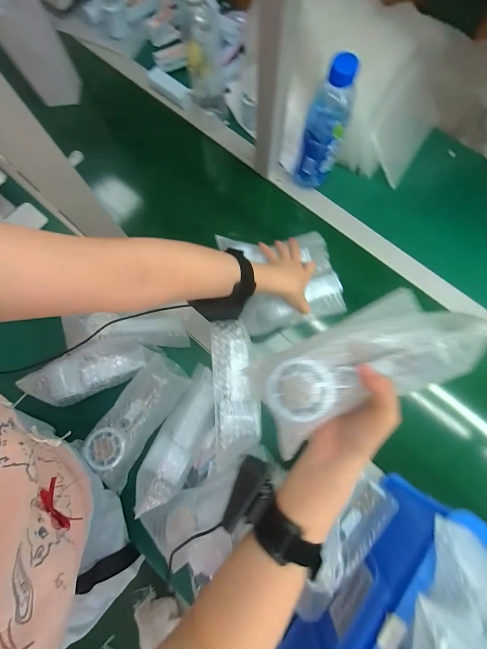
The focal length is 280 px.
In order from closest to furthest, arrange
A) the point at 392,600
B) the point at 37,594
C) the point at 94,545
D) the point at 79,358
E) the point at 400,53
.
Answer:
the point at 37,594
the point at 392,600
the point at 94,545
the point at 79,358
the point at 400,53

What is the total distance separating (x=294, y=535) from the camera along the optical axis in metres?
0.240

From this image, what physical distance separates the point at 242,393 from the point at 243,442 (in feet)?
0.223

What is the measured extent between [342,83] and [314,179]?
0.168 m

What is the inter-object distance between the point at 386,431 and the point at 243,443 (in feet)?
0.731

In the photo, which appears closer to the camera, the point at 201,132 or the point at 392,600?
the point at 392,600

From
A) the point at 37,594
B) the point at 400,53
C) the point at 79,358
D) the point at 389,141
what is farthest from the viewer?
the point at 389,141

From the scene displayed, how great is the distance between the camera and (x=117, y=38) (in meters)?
0.663

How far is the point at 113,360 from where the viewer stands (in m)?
0.441

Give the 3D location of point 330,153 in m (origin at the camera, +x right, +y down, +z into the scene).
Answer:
(0.155, -0.307, 0.498)

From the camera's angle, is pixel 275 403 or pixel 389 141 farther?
pixel 389 141

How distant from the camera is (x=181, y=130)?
2.112 ft

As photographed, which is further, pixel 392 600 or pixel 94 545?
pixel 94 545

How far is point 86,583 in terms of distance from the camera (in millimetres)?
315

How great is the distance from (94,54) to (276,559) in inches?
39.09

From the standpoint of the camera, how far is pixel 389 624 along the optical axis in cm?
27.3

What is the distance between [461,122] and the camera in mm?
814

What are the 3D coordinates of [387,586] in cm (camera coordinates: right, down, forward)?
(15.8, 28.6, 30.4)

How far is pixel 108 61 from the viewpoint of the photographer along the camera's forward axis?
64.9cm

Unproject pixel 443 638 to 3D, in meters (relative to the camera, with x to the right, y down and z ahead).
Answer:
(0.169, 0.265, 0.234)

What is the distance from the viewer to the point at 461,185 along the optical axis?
1.827 ft

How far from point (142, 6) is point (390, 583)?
3.874 feet

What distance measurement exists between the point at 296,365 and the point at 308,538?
0.483ft
